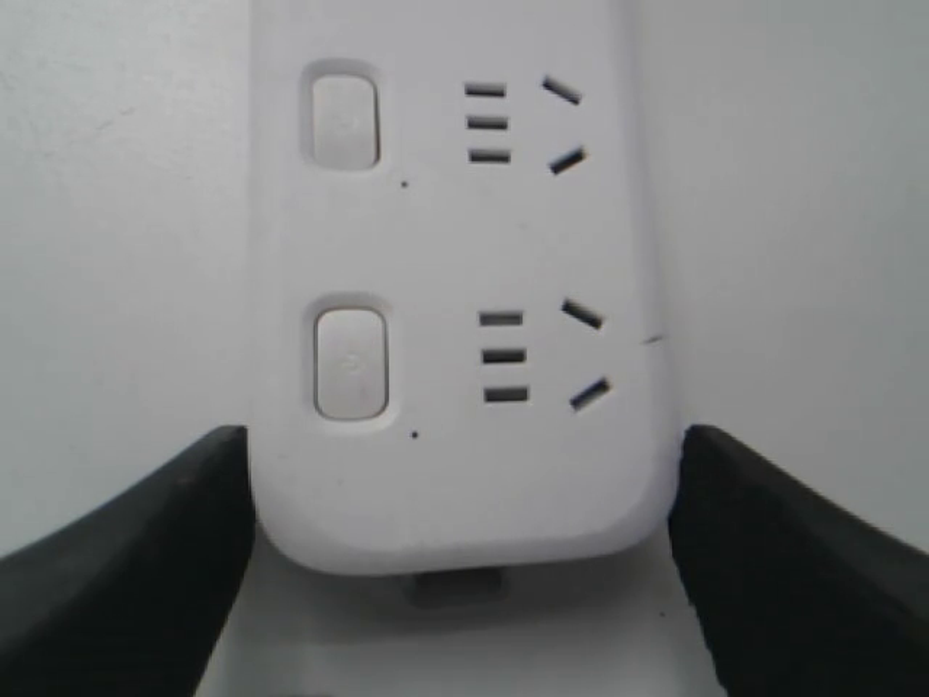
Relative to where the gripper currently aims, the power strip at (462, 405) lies 2 millimeters to the left and 19 millimeters up.
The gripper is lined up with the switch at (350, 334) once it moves 19 millimeters to the left and 29 millimeters up.
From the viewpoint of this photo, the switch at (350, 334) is 114 millimeters away.
